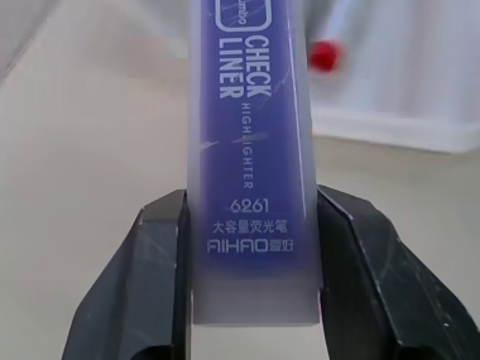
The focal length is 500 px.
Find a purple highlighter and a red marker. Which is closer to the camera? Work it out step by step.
Purple highlighter: pixel (252, 161), depth ≈ 8.8 cm
Red marker: pixel (339, 30), depth ≈ 22.7 cm
Compare the depths: 8.8 < 22.7
Closer: purple highlighter
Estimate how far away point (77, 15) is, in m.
0.282
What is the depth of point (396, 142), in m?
0.205
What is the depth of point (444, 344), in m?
0.059
